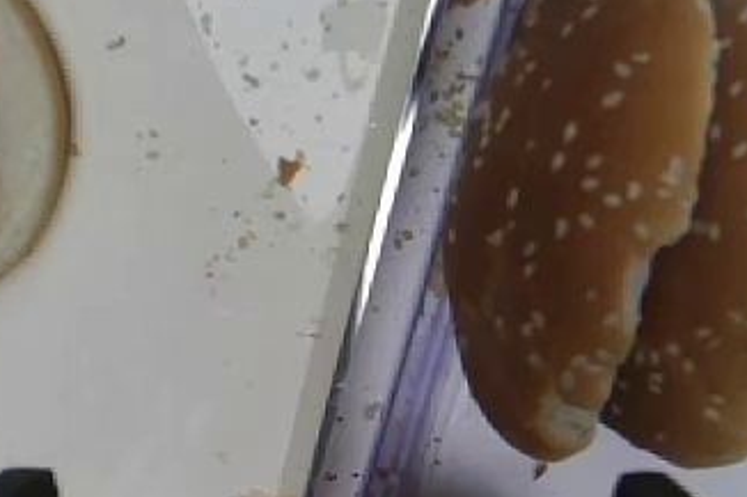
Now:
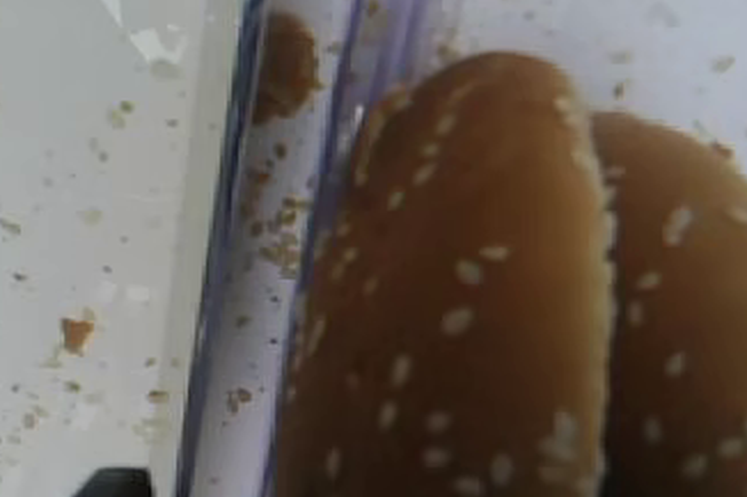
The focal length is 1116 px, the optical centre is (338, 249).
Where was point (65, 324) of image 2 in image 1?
[281, 162]
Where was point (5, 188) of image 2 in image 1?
[254, 50]
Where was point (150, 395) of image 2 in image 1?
[337, 226]
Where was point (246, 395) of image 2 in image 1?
[409, 234]
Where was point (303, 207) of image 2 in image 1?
[471, 79]
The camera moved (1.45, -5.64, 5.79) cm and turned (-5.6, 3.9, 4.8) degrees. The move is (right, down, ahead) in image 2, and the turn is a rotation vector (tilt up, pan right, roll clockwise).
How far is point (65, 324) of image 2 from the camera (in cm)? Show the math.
Match in image 1: (281, 162)
Lens distortion: small
Without the rotation = (281, 162) rotated by (5.6, -3.9, -4.8) degrees = (191, 59)
Shift in y = 59 - 324 = -265 px
Pixels from centre = 59 - 249 = -190 px
Depth = (focal length * move down - pixels from centre * move ahead) / shift = (1116 * (-5.64) - (-190) * 5.79) / (-265) = (-6294.24 - (-1100.1)) / (-265) = -5194.14 / (-265) = 19.6 cm
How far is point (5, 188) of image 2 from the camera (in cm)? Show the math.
Match in image 1: (254, 50)
Lens distortion: small
Without the rotation = (254, 50) rotated by (5.6, -3.9, -4.8) degrees = (153, -56)
Shift in y = -56 - 188 = -244 px
Pixels from centre = -56 - 249 = -305 px
Depth = (focal length * move down - pixels from centre * move ahead) / shift = (1116 * (-5.64) - (-305) * 5.79) / (-244) = (-6294.24 - (-1765.95)) / (-244) = -4528.29 / (-244) = 18.6 cm
